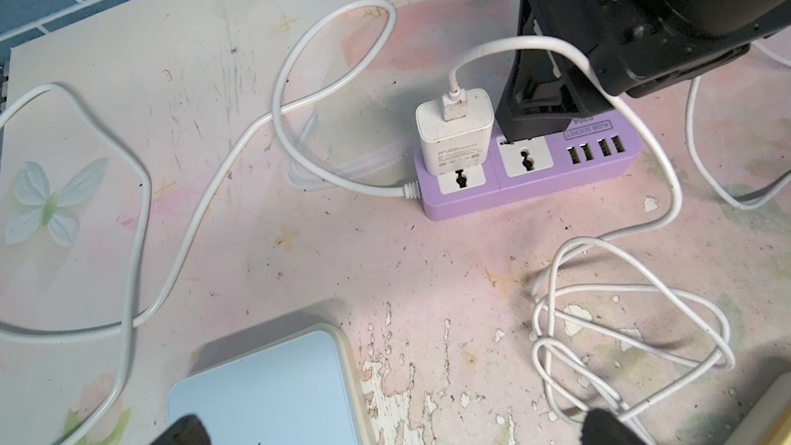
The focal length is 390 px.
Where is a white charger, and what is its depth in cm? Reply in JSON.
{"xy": [451, 145], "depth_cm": 23.3}
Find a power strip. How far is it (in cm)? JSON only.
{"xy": [528, 187], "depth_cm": 27.5}
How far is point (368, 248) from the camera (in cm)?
31.0
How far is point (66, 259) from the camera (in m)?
0.35
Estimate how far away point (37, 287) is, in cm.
34.4
